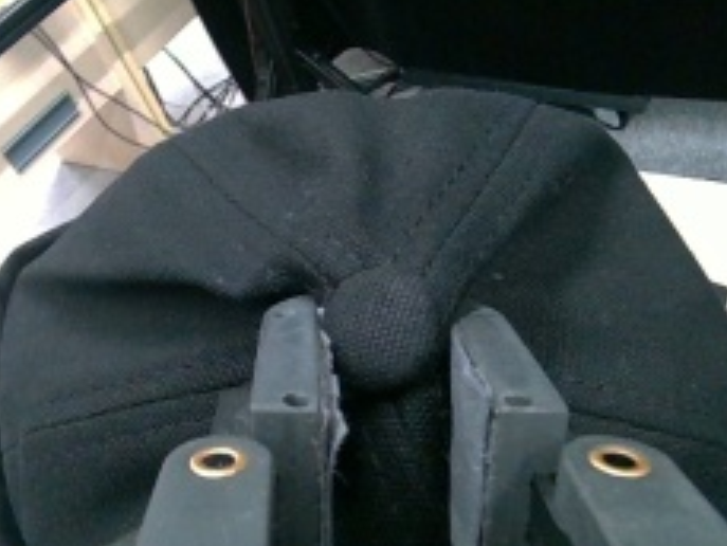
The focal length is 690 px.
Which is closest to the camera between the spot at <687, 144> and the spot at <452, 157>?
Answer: spot at <452, 157>
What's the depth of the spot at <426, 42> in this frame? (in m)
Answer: 1.68
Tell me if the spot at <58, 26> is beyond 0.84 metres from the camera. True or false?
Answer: true
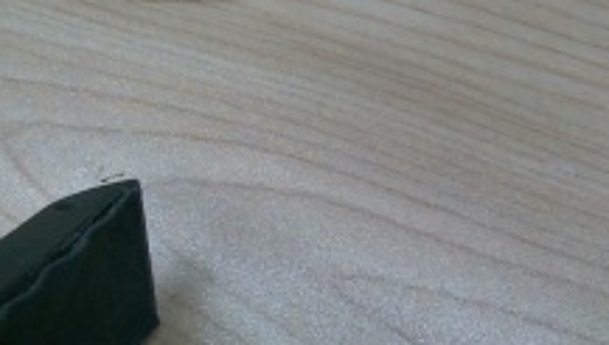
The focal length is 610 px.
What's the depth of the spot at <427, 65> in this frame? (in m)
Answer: 0.11
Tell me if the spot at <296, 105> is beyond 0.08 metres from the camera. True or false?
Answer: true
